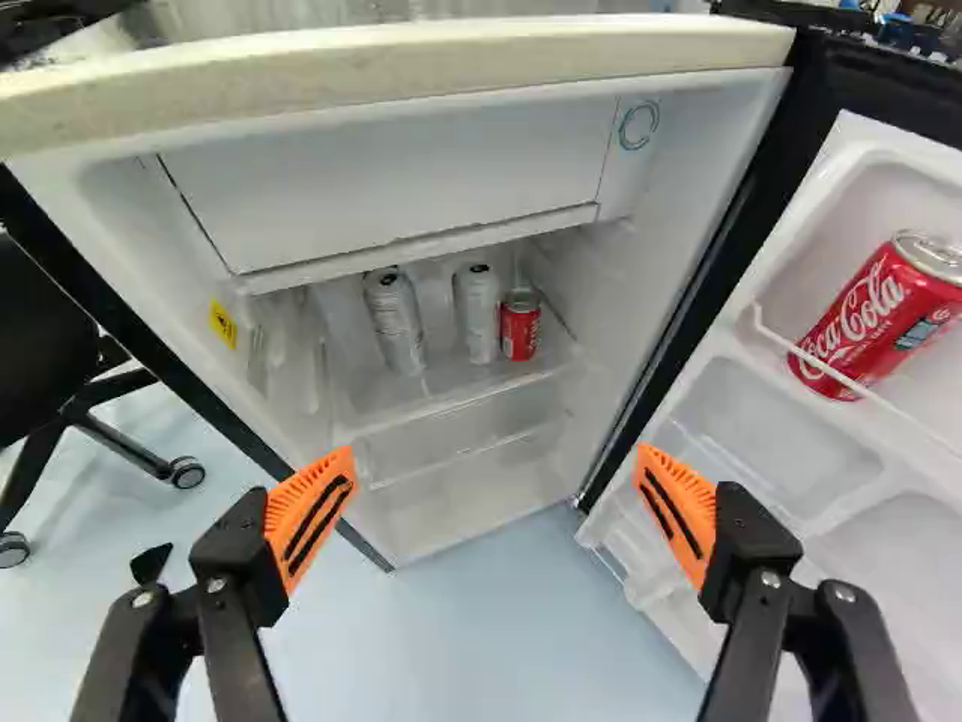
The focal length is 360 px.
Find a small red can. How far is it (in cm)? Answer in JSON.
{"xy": [519, 325], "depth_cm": 50.5}
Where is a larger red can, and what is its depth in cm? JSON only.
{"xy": [886, 316], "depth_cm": 19.8}
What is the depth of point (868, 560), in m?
0.286
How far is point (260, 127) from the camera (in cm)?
15.7
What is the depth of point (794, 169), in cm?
24.2
